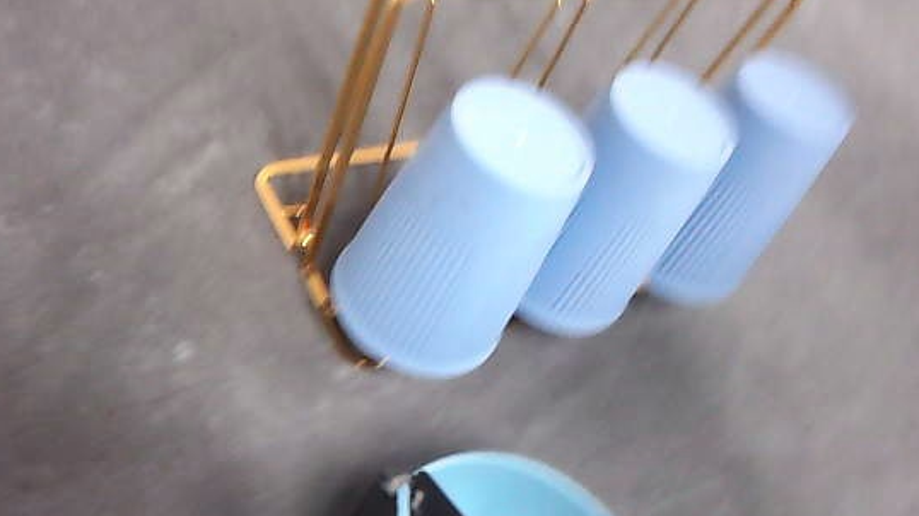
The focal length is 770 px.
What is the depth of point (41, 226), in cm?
37.5
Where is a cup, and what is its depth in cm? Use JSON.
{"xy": [438, 267], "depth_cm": 30.1}
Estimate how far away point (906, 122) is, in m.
0.683
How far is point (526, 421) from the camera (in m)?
0.400
